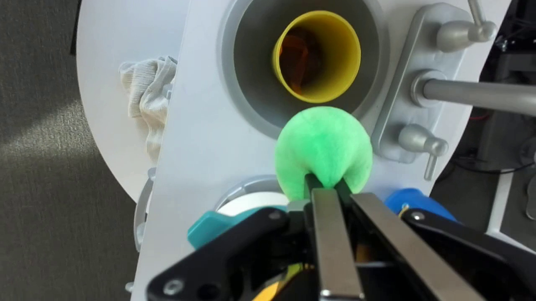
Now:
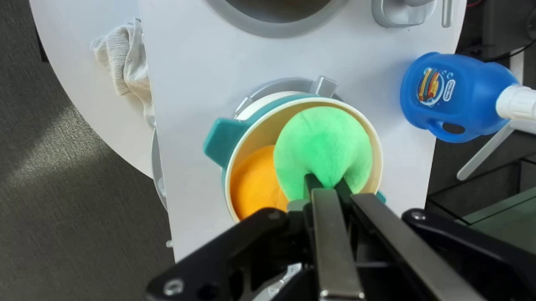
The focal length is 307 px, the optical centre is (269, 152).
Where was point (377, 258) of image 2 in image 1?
on the gripper
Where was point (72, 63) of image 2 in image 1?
[97, 76]
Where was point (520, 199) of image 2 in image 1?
out of view
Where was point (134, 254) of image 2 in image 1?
[88, 260]
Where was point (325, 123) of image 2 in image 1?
moved
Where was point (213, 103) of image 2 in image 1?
[209, 180]
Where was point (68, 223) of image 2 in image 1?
[34, 209]
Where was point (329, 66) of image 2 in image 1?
hidden
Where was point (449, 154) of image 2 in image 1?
hidden
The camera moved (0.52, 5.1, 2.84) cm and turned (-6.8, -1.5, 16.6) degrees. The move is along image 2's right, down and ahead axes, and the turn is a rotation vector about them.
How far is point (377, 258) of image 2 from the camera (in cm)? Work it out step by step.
In image 1: it moves with the camera, so can't triangulate
Depth ≈ 10.8 cm
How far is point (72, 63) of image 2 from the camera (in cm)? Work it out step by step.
In image 1: (97, 76)
Lens distortion: small
With the camera's turn undone = (97, 76) rotated by (6.8, 1.5, -16.6) degrees = (83, 91)
Parallax in y = 91 − 63 = 28 px
Pixels from centre = 91 − 152 = -61 px
Depth = (focal length × move down − pixels from centre × move ahead) ÷ parallax = (307 × 5.1 − (-61) × 2.84) ÷ 28 = (1565.7 − (-173.24)) ÷ 28 = 1738.94 ÷ 28 = 62.1 cm
